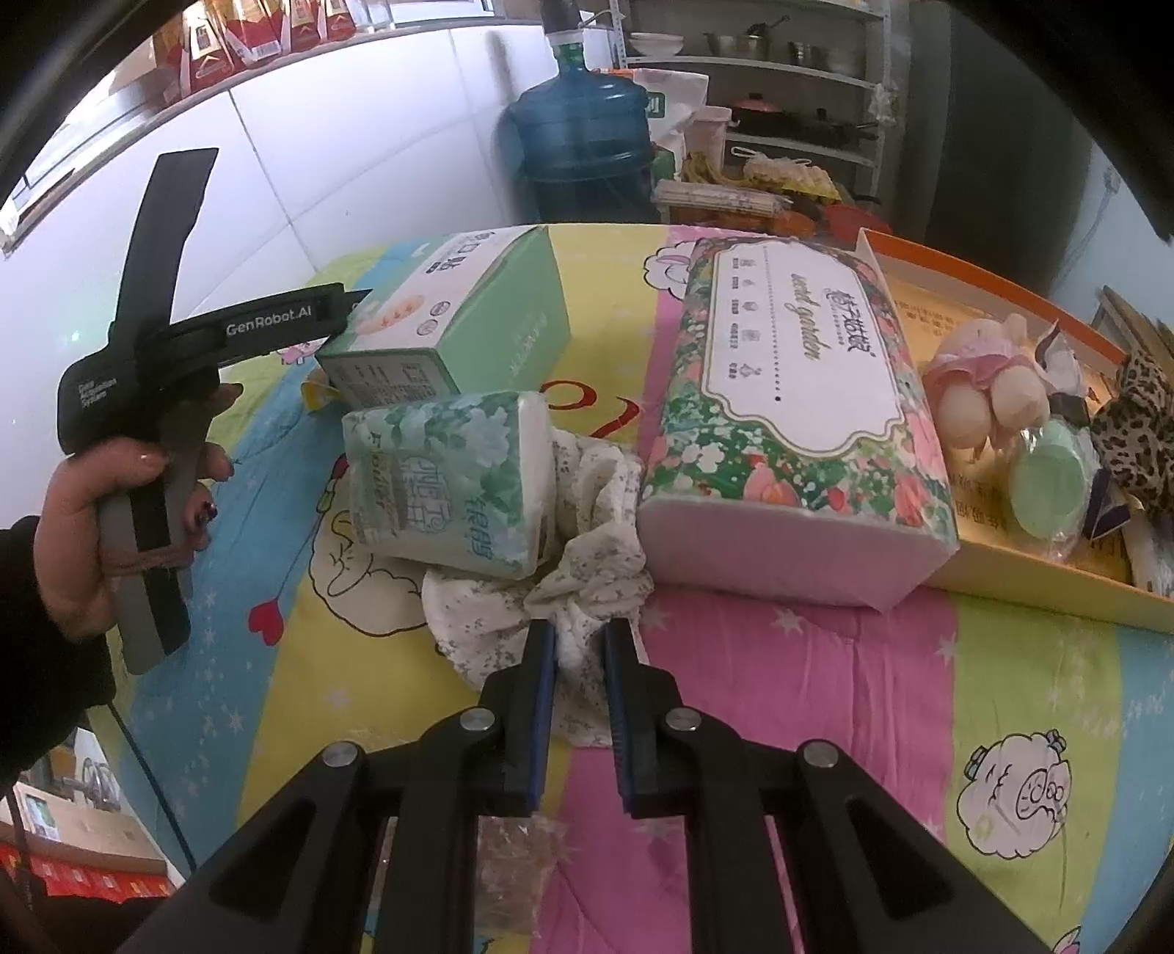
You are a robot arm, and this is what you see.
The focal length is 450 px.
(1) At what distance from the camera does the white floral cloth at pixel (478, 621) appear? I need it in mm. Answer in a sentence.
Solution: From the lens, the white floral cloth at pixel (478, 621) is about 138 mm away.
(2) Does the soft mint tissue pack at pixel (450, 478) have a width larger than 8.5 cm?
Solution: No.
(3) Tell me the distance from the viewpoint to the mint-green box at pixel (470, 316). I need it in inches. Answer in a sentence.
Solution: The mint-green box at pixel (470, 316) sits 5.4 in from the camera.
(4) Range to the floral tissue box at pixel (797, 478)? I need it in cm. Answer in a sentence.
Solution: Looking through the camera, the floral tissue box at pixel (797, 478) is about 9.3 cm away.
